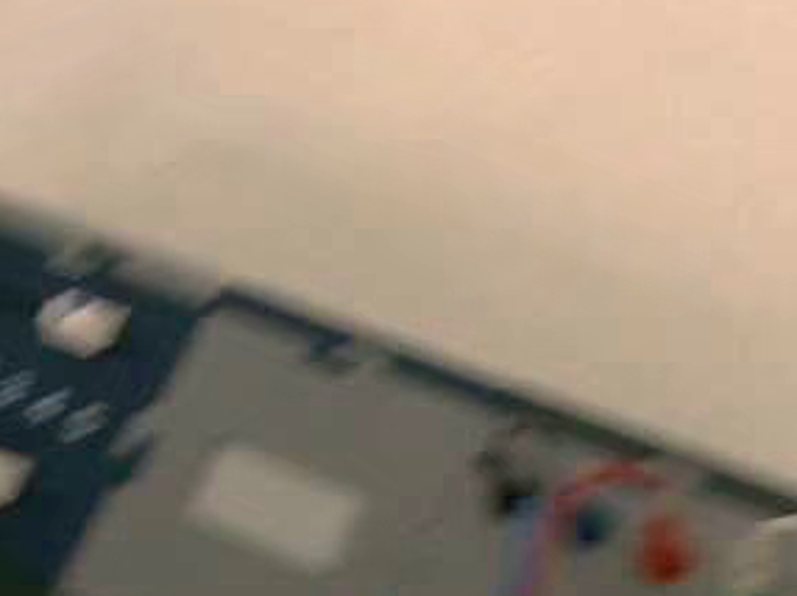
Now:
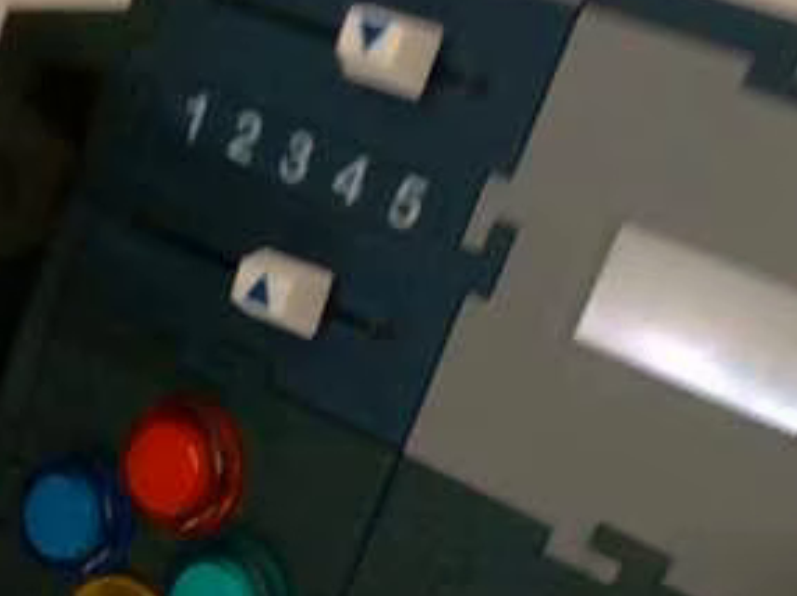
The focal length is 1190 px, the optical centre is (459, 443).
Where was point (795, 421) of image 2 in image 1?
[325, 565]
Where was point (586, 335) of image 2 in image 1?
[195, 511]
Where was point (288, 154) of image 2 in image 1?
[12, 384]
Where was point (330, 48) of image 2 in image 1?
[42, 322]
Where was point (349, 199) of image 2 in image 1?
[44, 418]
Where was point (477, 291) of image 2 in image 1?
[117, 480]
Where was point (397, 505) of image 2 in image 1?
out of view
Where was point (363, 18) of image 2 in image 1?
[73, 298]
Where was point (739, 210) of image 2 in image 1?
[298, 433]
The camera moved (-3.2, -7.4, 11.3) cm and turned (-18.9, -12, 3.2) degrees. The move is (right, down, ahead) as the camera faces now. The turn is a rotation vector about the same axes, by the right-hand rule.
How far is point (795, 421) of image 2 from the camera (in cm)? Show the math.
Same point in image 1: (325, 565)
Lens distortion: small
Corrected for the turn = (325, 565) rotated by (18.9, 12, -3.2) degrees = (573, 166)
Parallax in y = 166 - 421 = -255 px
Pixels from centre = 166 - 443 = -277 px
Depth = (focal length × move down - pixels from centre × move ahead) / parallax = (1190 × (-7.4) - (-277) × 11.3) / (-255) = (-8806 - (-3130.1)) / (-255) = -5675.9 / (-255) = 22.3 cm
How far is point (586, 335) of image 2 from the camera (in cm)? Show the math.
Same point in image 1: (195, 511)
Lens distortion: small
Corrected for the turn = (195, 511) rotated by (18.9, 12, -3.2) degrees = (439, 120)
Parallax in y = 120 - 335 = -215 px
Pixels from centre = 120 - 443 = -323 px
Depth = (focal length × move down - pixels from centre × move ahead) / parallax = (1190 × (-7.4) - (-323) × 11.3) / (-215) = (-8806 - (-3649.9)) / (-215) = -5156.1 / (-215) = 24.0 cm
